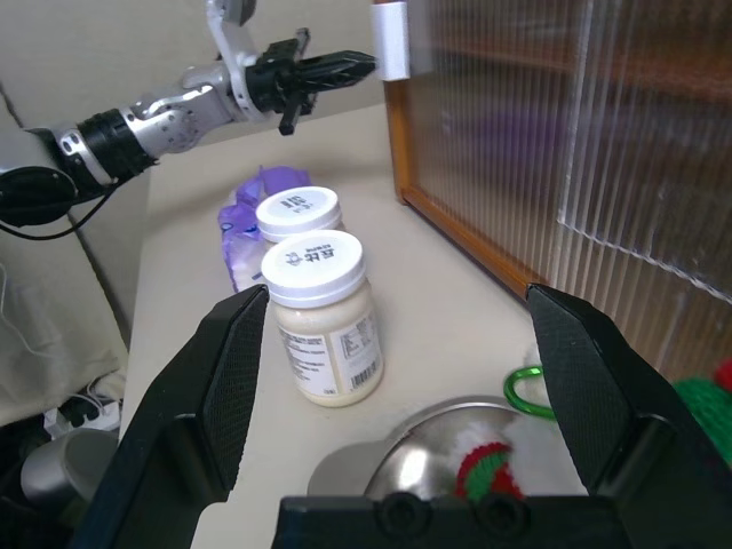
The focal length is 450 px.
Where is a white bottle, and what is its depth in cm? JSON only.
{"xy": [313, 271], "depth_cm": 21.8}
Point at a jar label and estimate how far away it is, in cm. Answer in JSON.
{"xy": [309, 355], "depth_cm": 23.1}
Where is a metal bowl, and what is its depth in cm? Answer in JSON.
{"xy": [413, 460], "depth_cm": 19.0}
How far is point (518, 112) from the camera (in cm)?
23.8
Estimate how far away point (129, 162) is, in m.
0.403
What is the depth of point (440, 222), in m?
0.367
